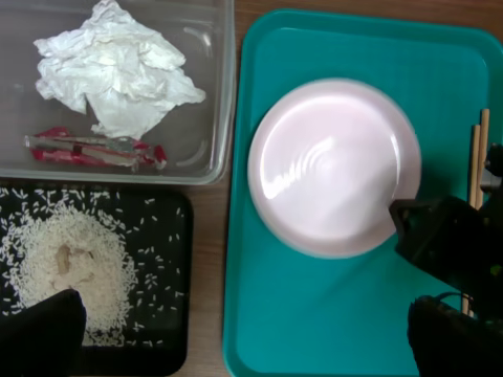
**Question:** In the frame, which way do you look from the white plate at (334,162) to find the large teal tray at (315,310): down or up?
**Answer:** down

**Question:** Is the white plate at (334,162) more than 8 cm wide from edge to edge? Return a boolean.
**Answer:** true

